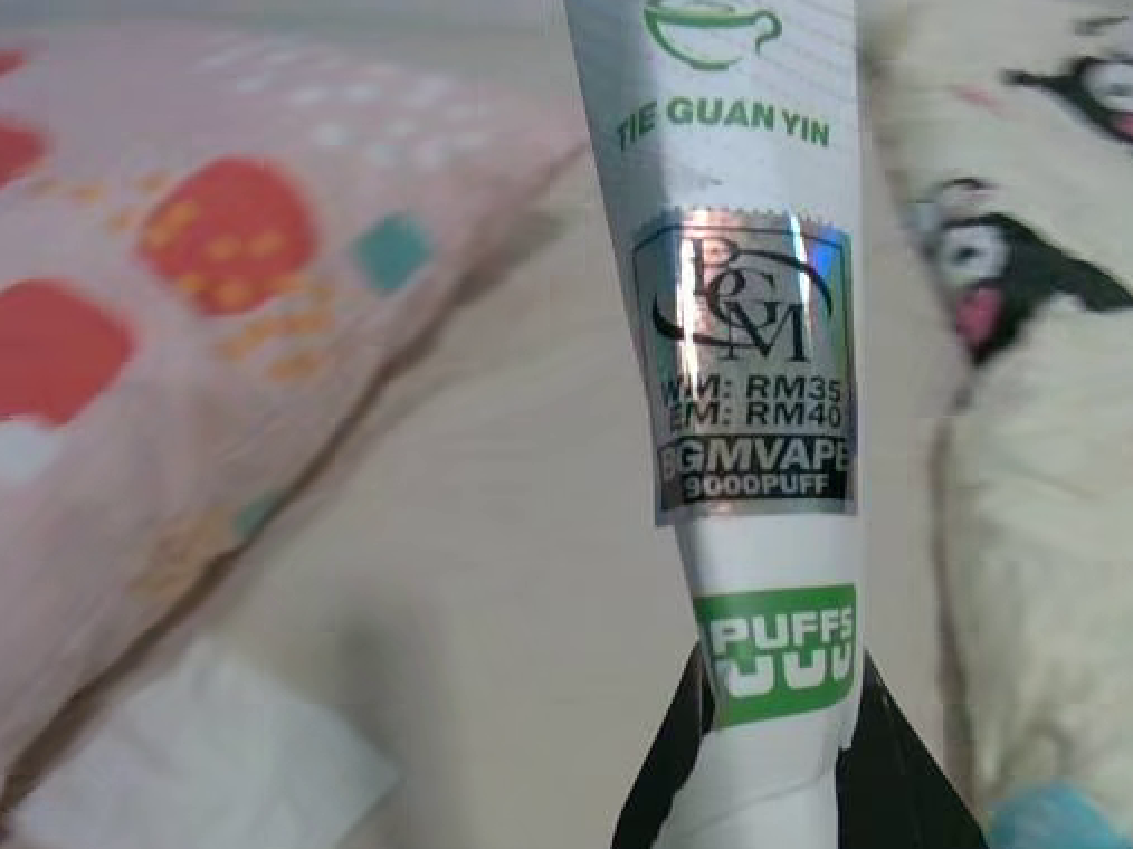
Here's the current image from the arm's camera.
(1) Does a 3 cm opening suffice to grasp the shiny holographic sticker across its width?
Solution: yes
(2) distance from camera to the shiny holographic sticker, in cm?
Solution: 7.5 cm
